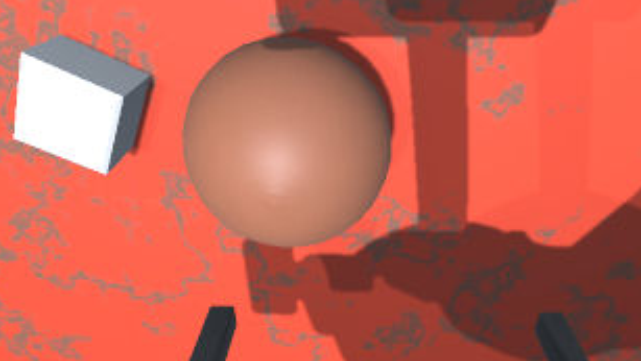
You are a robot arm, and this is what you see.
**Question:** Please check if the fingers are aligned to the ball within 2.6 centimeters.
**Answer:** no

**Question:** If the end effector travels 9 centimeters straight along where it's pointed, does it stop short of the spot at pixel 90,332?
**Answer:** no

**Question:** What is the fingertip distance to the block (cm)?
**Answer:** 10.5 centimeters in a straight line.

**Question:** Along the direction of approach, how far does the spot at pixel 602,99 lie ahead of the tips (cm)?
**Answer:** That'd be 5.4 centimeters.

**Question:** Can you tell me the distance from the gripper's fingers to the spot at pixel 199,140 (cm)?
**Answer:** Around 6.7 centimeters to the spot at pixel 199,140.

